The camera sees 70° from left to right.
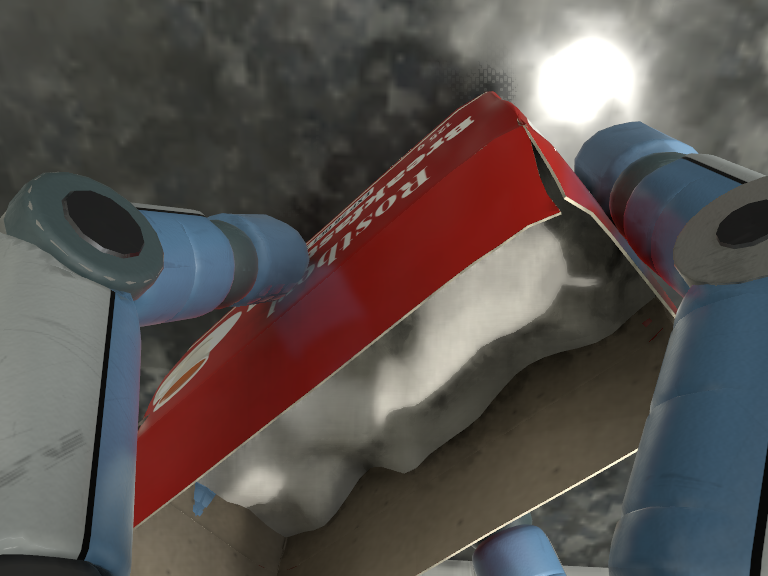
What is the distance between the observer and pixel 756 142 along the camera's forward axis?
205 millimetres

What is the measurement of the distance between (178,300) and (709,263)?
82mm

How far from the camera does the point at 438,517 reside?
0.442 feet

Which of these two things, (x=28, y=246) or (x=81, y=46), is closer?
(x=28, y=246)

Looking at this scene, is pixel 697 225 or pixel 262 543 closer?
pixel 697 225

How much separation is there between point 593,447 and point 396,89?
139 millimetres

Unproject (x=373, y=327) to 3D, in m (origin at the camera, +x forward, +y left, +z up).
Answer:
(0.099, 0.002, -0.007)

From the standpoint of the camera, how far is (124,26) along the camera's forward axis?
190 millimetres

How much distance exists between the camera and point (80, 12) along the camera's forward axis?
0.618 feet

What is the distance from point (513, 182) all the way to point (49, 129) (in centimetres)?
18.8

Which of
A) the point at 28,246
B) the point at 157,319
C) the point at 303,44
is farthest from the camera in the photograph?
the point at 303,44

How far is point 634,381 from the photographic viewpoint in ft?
0.403

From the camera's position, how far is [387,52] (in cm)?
19.3

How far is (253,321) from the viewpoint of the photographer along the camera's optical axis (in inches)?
5.60

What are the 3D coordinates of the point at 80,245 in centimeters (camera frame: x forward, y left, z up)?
(7.4, 4.1, 0.6)

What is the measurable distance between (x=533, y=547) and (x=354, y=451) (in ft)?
0.182

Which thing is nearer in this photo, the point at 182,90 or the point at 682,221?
the point at 682,221

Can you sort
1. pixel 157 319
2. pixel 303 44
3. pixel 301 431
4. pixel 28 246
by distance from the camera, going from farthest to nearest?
pixel 303 44 → pixel 301 431 → pixel 157 319 → pixel 28 246

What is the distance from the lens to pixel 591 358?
0.141 meters

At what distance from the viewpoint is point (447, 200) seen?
0.107m

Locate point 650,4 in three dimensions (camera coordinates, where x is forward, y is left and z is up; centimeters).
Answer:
(18.5, -9.0, 9.5)

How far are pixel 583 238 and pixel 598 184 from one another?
1.8 centimetres

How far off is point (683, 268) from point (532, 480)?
0.064 m
